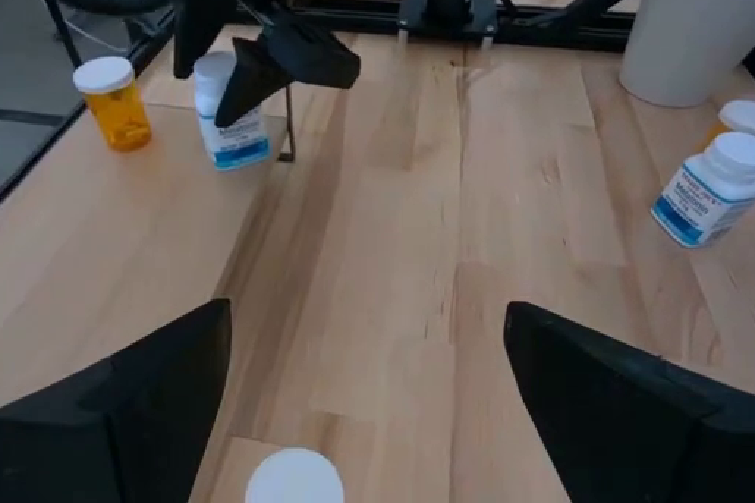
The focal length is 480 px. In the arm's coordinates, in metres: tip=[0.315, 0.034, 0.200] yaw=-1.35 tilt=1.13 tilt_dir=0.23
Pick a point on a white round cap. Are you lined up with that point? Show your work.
White round cap: at (293, 478)
Going straight down, the gripper lands: below the picture
Gap right in the picture: about -0.033 m
Gap up in the picture: about 0.014 m
Picture right, in the arm's axes = (cos(yaw), sin(yaw)) = (cos(-1.35), sin(-1.35)) = (0.219, -0.976)
Picture up, in the arm's axes = (-sin(yaw), cos(yaw)) = (0.976, 0.219)
Move = gap right * picture right + gap up * picture up = -0.033 * (0.219, -0.976) + 0.014 * (0.976, 0.219) = (0.006, 0.035) m
New position = tip + move = (0.315, 0.034) + (0.006, 0.035) = (0.321, 0.069) m
Distance to move = sqrt(0.006^2 + 0.035^2) = 0.036 m
Lined up (within 0.02 m)? 0.036 >= 0.02, so no
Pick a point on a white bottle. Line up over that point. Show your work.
White bottle: at (714, 189)
Going straight down, the gripper lands: below the picture
Gap right in the picture: about 0.271 m
Gap up in the picture: about 0.214 m
Picture right, in the arm's axes = (cos(yaw), sin(yaw)) = (cos(-1.35), sin(-1.35)) = (0.219, -0.976)
Picture up, in the arm's axes = (-sin(yaw), cos(yaw)) = (0.976, 0.219)
Move = gap right * picture right + gap up * picture up = 0.271 * (0.219, -0.976) + 0.214 * (0.976, 0.219) = (0.268, -0.218) m
New position = tip + move = (0.315, 0.034) + (0.268, -0.218) = (0.583, -0.184) m
Distance to move = sqrt(0.268^2 + (-0.218)^2) = 0.345 m
Lined up to begin with (within 0.02 m)? 0.345 >= 0.02, so no
